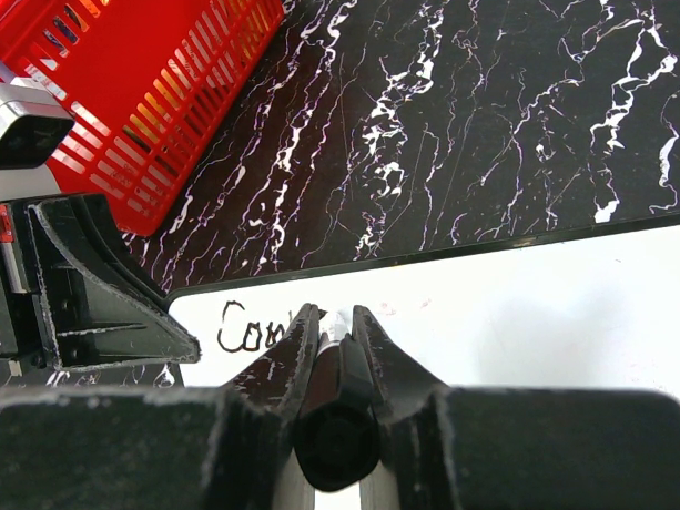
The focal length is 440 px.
Which is at a greater distance from the camera, pixel 580,273 or pixel 53,84?
=> Pixel 53,84
Which one is farther, camera-wise: pixel 576,216 or pixel 278,233?
=> Pixel 278,233
How much distance separates the camera from pixel 8,57? Roughly is fine. Don't use digits.
=> Thirty-three centimetres
Depth reading at pixel 524,143? Roughly is fine. Don't use digits.
=> Thirty-nine centimetres
Looking at this photo, what's the depth of pixel 504,37? Roughly is fine. Don't use digits.
=> Forty-six centimetres
